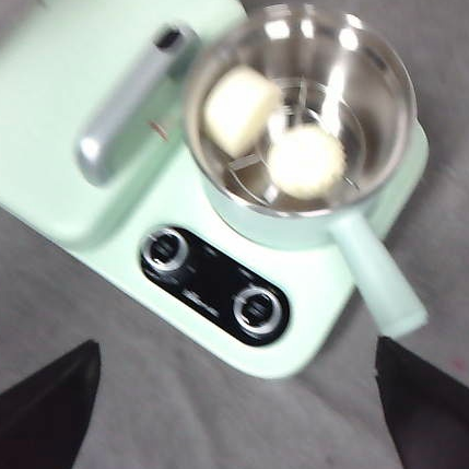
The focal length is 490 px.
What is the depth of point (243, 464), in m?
0.40
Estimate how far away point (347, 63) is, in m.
0.34
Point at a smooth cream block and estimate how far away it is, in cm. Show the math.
Position in the image: (241, 108)
Endpoints: (216, 143), (262, 74)
Apparent size = √((262 - 216)² + (143 - 74)²) = 83 px
Actual size ≈ 6.0 cm
Distance = focal length · actual size / apparent size = 490 · 6.0 / 83 = 35.4 cm
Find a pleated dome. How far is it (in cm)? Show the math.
Position in the image: (306, 161)
Endpoints: (284, 192), (327, 134)
Apparent size = √((327 - 284)² + (192 - 134)²) = 72 px
Actual size ≈ 5.0 cm
Distance = focal length · actual size / apparent size = 490 · 5.0 / 72 = 34.0 cm
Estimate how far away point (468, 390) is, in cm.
9.4
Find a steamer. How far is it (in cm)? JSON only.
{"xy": [300, 113], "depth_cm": 38.2}
